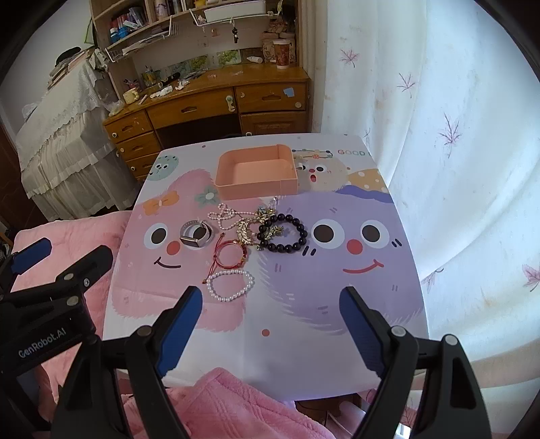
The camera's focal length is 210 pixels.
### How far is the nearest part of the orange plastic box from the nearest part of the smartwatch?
roughly 0.063m

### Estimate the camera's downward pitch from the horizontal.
roughly 55°

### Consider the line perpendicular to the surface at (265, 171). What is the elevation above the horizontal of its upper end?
roughly 89°

